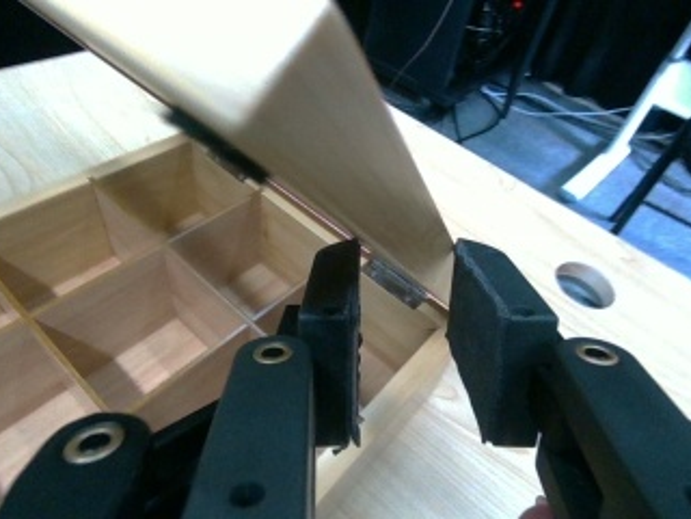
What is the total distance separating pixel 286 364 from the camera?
0.07 meters

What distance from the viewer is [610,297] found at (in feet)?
1.22

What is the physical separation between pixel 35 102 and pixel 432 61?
137.5cm

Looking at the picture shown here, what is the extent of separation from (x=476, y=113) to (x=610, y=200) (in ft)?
2.00

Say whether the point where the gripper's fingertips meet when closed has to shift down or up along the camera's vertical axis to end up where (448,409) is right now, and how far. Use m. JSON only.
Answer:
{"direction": "down", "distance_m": 0.084}

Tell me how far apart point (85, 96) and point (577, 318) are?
48.9 cm

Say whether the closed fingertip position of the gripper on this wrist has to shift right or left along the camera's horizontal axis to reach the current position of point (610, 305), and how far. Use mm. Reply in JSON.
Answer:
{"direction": "right", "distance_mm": 199}

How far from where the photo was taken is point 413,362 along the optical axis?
0.727 feet

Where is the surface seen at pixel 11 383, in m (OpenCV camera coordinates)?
(-0.159, 0.059, 0.226)

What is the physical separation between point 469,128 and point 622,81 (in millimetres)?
692

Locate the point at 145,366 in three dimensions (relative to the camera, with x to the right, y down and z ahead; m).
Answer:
(-0.116, 0.062, 0.274)

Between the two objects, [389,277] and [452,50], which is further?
[452,50]

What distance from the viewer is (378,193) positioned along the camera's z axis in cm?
7.4

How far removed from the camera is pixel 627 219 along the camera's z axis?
42.22 inches

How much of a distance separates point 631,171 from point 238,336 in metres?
1.83

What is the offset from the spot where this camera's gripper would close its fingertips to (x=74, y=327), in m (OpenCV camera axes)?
(-0.147, 0.025, 0.123)

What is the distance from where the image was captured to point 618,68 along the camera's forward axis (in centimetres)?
182.9

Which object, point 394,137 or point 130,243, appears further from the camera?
point 130,243

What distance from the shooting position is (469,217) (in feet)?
1.37

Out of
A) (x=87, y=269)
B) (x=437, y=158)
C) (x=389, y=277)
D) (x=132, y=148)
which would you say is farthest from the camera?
(x=437, y=158)

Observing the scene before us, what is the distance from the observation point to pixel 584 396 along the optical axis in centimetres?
6.0

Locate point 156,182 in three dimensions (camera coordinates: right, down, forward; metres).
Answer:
(-0.125, -0.051, 0.314)

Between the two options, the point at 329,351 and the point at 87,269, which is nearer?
the point at 329,351

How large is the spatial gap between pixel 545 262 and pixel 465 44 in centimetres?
145.0

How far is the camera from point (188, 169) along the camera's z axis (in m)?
0.33

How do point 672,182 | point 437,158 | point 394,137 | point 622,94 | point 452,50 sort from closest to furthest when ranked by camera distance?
point 394,137
point 437,158
point 452,50
point 672,182
point 622,94

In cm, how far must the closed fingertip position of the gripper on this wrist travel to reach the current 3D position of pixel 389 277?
14.7
